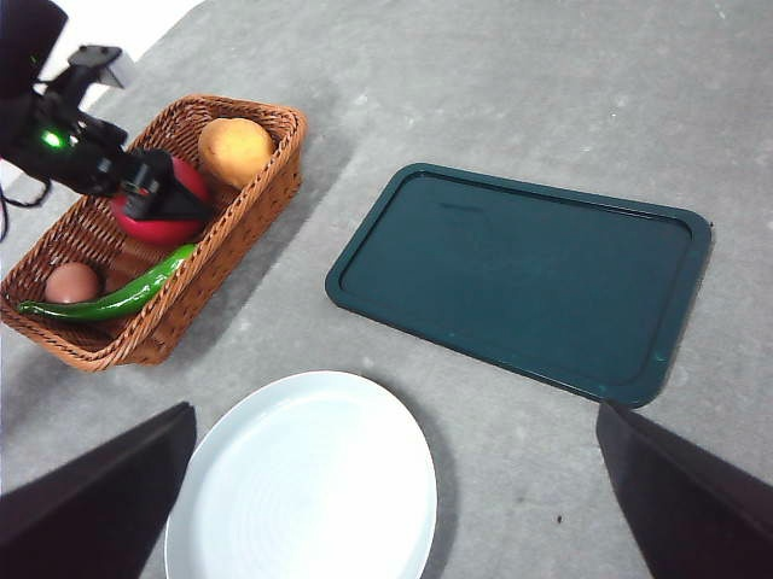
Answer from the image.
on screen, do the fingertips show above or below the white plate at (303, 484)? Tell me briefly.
In the photo, the fingertips are above the white plate at (303, 484).
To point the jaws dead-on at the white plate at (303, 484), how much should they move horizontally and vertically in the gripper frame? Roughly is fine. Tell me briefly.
Approximately 6 centimeters left and 18 centimeters down.
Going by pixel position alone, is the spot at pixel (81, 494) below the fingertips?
Yes.
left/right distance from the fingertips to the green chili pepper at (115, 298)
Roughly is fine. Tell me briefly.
24 centimeters left, more or less.
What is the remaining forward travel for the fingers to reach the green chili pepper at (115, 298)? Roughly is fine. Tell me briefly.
About 33 centimeters.
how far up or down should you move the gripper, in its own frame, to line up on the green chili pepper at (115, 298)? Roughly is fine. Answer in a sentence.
Go 11 centimeters down.
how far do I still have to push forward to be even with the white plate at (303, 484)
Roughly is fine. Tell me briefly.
Still 19 centimeters.
